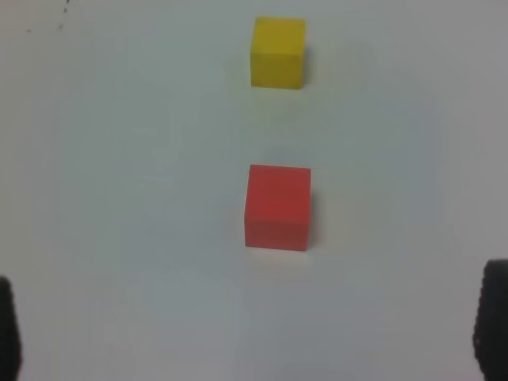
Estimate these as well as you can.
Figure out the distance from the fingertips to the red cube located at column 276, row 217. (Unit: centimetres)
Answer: The red cube located at column 276, row 217 lies roughly 25.1 centimetres from the fingertips.
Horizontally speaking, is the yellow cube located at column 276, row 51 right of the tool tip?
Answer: Yes
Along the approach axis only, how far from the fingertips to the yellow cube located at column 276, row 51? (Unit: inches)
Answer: In the pointing direction, the distance still to close between the jaws and the yellow cube located at column 276, row 51 is 13.6 inches.
